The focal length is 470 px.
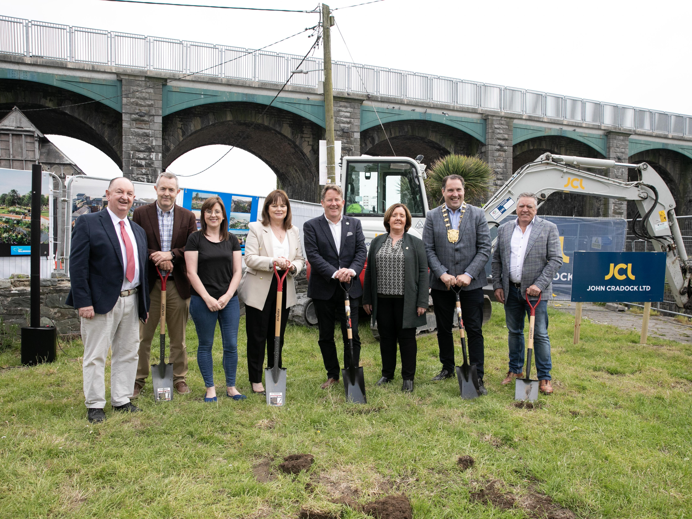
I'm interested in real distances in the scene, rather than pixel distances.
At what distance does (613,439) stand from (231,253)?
10.9 feet

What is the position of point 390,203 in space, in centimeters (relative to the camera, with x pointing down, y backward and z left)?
(-82, -685, -65)

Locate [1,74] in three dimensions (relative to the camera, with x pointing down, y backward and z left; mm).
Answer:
(-4978, -12653, 9283)

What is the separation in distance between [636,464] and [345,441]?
6.11 ft

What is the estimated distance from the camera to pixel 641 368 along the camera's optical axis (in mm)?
5267

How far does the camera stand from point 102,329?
3577 millimetres

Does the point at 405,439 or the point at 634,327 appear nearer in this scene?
the point at 405,439

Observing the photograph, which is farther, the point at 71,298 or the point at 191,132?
the point at 191,132

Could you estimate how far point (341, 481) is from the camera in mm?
2752

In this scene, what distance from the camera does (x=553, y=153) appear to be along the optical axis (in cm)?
2070

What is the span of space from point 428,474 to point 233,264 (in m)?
2.37

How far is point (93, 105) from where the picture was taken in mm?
14036

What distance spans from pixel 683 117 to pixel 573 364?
77.3 feet

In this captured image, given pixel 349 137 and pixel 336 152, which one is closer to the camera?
pixel 336 152

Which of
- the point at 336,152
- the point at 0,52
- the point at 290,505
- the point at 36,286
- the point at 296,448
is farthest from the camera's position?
the point at 0,52

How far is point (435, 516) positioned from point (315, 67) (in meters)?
15.6

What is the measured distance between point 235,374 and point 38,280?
9.80 feet

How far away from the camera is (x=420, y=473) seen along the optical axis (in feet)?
9.22

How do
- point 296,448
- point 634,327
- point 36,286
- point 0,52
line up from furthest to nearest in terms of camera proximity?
1. point 0,52
2. point 634,327
3. point 36,286
4. point 296,448

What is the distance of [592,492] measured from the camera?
2.62 meters

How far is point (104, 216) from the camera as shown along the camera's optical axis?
11.9ft

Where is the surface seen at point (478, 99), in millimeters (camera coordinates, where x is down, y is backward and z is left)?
(-6266, -18204, -5188)

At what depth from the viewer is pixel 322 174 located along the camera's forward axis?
1011 centimetres
